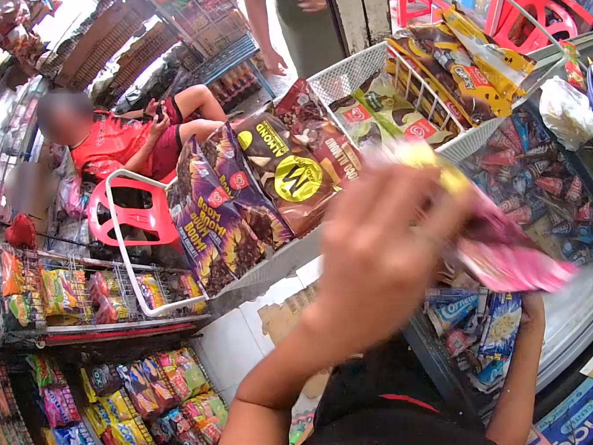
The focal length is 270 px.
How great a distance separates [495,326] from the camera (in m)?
0.29

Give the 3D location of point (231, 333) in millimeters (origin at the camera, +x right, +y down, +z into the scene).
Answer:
(-405, 642, 1472)

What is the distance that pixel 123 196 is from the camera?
135.2 centimetres

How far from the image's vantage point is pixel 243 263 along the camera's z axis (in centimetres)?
28.6

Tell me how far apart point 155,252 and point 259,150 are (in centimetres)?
142.5

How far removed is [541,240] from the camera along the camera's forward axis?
21.23 inches

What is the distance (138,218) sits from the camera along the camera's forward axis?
123.8cm

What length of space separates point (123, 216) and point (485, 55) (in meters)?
1.46

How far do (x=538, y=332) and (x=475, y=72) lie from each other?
0.39 metres

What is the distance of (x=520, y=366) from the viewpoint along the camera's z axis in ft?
0.83

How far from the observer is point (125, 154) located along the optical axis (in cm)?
118.7

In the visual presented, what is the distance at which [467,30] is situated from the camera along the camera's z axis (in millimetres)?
225

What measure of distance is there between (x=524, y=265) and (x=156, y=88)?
208.1cm

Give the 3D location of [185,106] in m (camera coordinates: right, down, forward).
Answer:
(-0.653, -0.651, 1.346)

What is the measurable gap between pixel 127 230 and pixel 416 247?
1.68 m

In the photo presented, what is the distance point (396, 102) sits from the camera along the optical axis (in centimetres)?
36.1

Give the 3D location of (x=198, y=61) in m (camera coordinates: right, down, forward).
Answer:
(-0.722, -1.090, 1.529)
